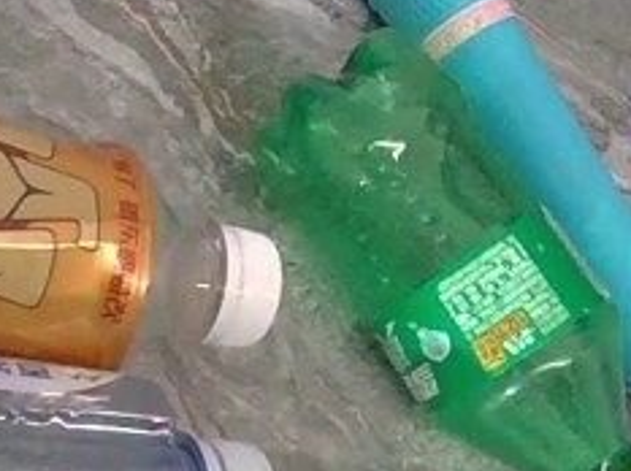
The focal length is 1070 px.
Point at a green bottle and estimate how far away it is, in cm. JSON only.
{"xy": [494, 326], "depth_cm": 28.0}
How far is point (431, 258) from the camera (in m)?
0.284
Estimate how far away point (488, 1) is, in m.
0.363
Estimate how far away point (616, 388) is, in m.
0.294
